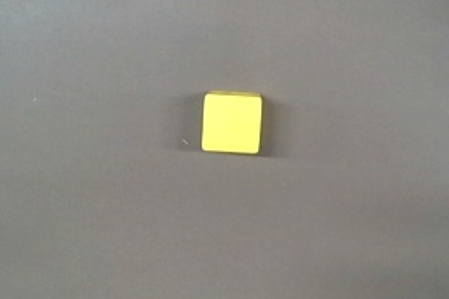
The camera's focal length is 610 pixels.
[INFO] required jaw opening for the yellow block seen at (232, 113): 5 cm
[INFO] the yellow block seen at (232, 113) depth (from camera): 52 cm
